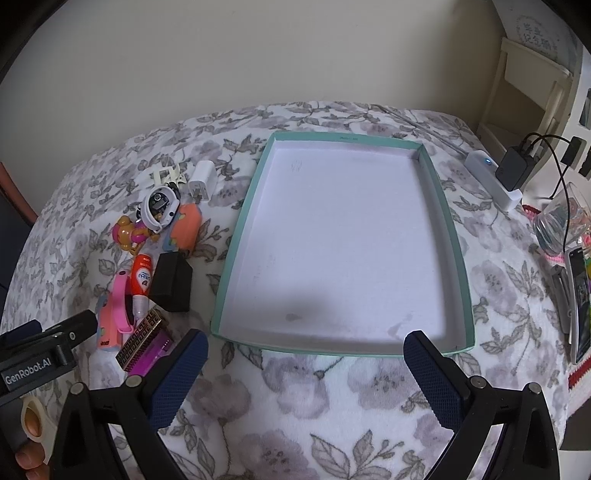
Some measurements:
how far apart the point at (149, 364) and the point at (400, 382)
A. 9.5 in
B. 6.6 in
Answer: A.
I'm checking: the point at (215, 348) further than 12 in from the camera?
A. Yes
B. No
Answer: B.
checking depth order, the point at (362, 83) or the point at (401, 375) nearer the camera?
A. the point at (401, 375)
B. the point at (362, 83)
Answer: A.
